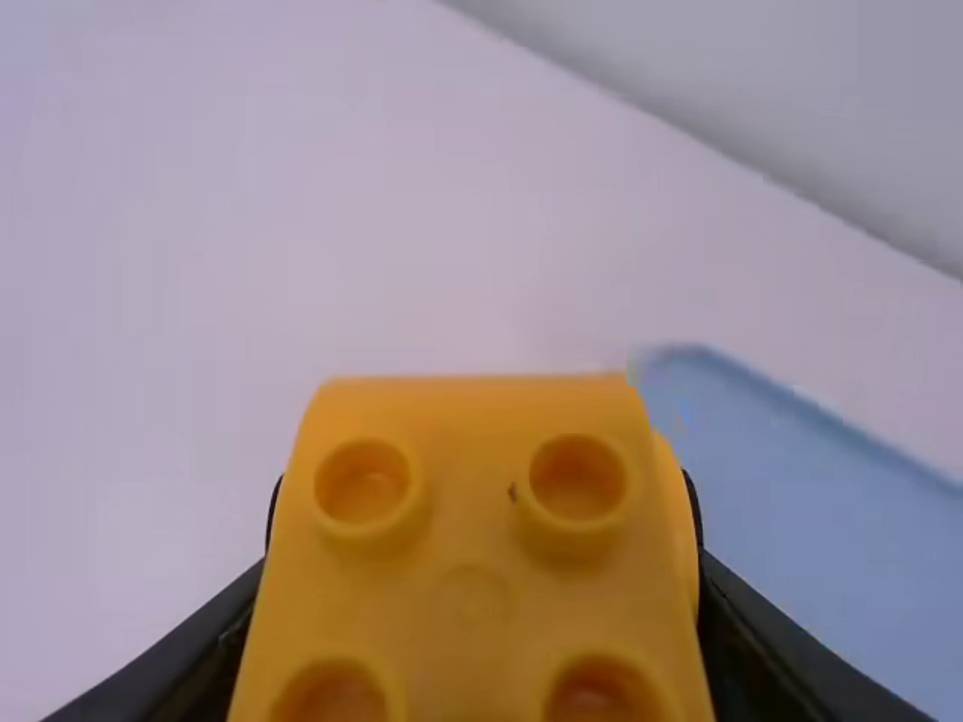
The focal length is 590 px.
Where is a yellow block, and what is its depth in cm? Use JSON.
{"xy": [483, 555], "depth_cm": 6.0}
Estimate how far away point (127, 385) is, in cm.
20.4
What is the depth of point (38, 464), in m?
0.188
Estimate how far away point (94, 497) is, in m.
0.189
